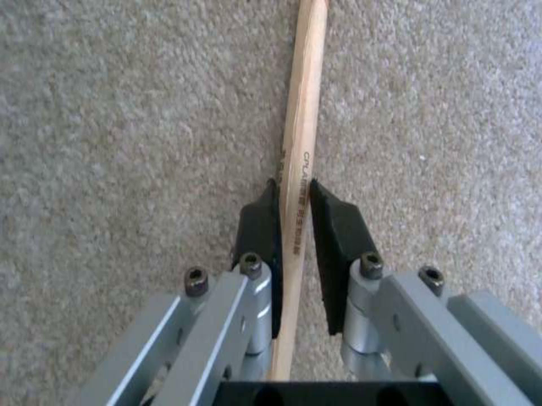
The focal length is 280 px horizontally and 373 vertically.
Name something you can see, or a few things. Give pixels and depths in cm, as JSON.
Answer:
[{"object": "stick", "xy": [302, 112], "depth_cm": 12.2}]

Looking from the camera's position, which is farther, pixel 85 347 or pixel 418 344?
pixel 85 347

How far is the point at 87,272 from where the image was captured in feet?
0.35

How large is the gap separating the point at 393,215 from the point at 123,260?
0.442 feet

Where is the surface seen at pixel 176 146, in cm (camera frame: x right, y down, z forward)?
(-4.1, -1.8, 12.1)

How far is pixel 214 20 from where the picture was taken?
0.13m

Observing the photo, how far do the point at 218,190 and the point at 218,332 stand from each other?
0.07m

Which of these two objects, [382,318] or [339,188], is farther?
[339,188]

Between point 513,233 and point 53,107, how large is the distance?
0.26m

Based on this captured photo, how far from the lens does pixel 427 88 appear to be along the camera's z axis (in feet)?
0.54

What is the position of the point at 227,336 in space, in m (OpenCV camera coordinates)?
(-0.009, 0.023, 0.061)

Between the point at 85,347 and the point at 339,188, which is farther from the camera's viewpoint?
the point at 339,188

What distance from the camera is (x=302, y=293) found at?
5.24 inches

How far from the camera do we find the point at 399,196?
0.15 m

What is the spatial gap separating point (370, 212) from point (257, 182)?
2.49 inches

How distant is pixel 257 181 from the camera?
0.13 metres

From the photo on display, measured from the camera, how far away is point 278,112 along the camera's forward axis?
0.14 metres

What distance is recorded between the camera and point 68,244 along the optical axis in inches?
4.19
